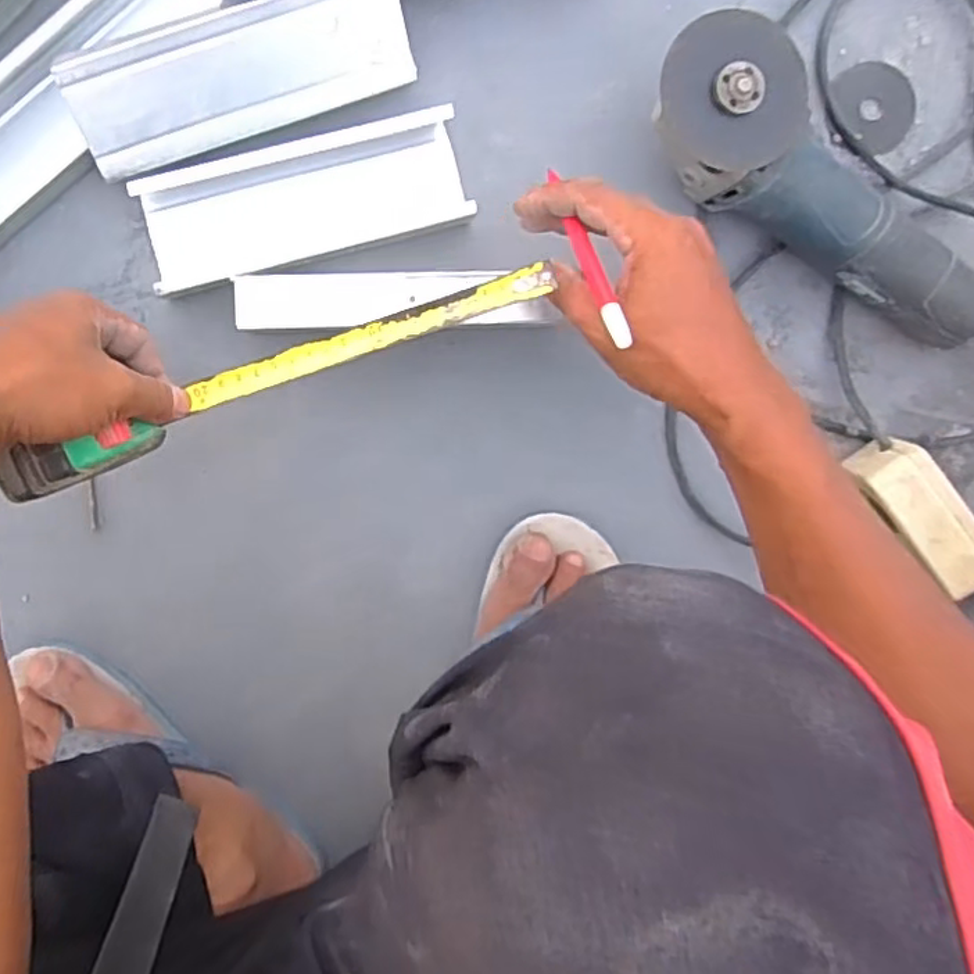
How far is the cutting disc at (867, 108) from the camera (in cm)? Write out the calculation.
Edge pixels: (873, 61), (873, 156)
True size ≈ 6.7 cm
Size in pixels = 156 − 61 = 95 px
Focal length ≈ 780 px
Distance = focal length × true size ÷ size in pixels = 780 × 6.7 ÷ 95 = 55.0 cm
